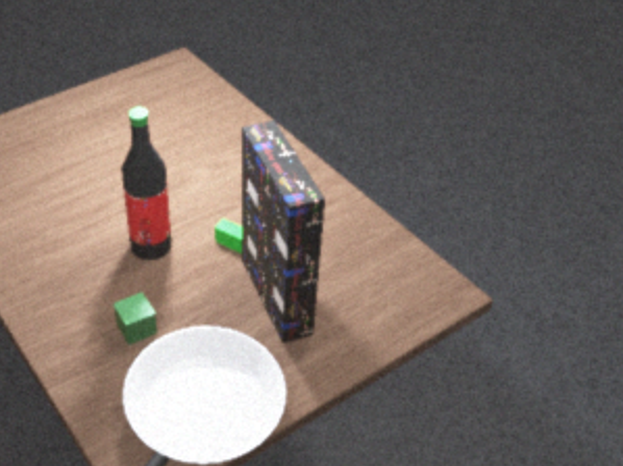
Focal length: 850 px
* **distance from the bottle at 146,192 to the box at 280,229:** 0.28m
* **distant one of pixel 261,279, pixel 332,204:** Pixel 332,204
* **the pan at 196,406 depth (from camera):** 1.30m
* **spatial distance pixel 332,204 to pixel 374,169:** 1.30m
* **the block at 136,319 camera depth:** 1.35m
* **larger camera distance pixel 228,225 or the box at 280,229:** Pixel 228,225
